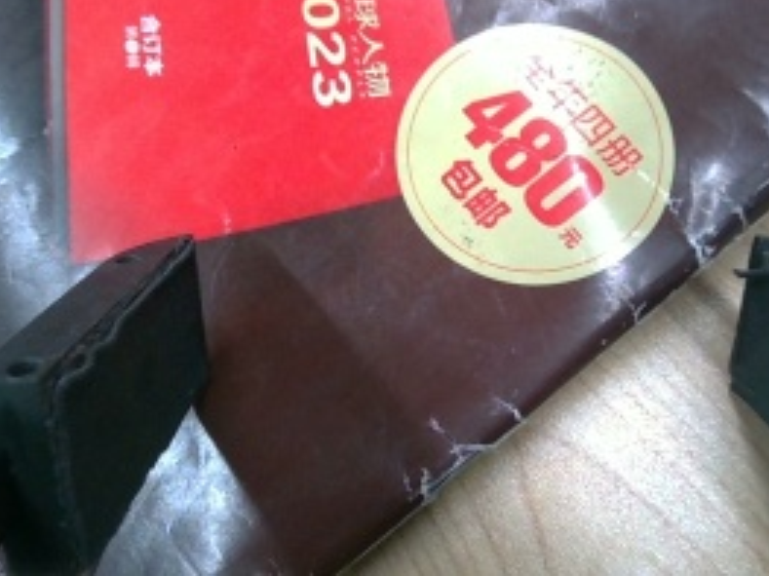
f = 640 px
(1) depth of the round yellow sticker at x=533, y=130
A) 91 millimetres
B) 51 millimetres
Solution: A
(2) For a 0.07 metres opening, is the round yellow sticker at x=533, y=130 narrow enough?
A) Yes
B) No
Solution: A
